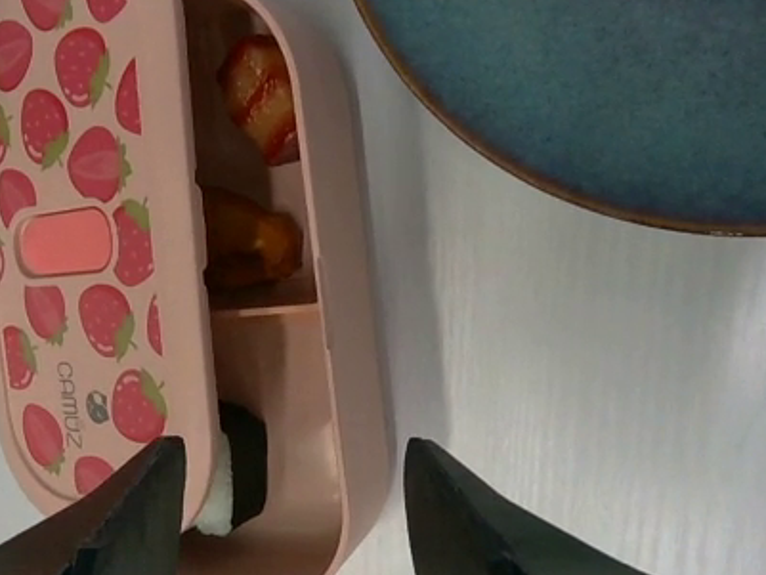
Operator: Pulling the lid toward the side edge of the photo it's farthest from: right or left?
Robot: right
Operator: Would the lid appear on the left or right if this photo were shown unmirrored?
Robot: left
